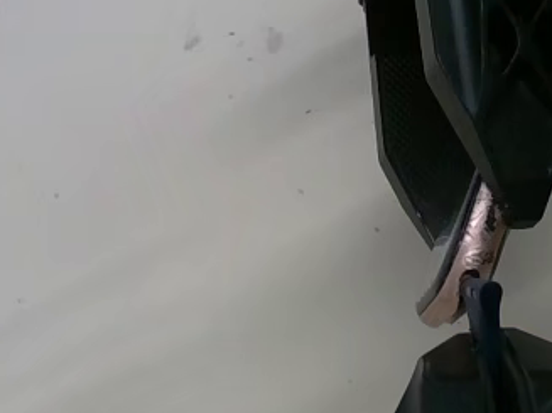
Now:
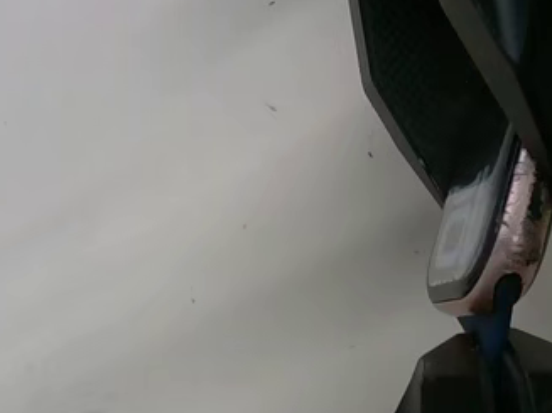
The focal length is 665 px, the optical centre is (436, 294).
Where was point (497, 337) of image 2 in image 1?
on the gripper
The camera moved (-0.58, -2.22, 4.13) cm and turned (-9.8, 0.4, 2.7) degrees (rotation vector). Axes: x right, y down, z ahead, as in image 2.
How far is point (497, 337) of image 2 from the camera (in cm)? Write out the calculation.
In image 1: it moves with the camera, so can't triangulate
Estimated depth: about 9.0 cm
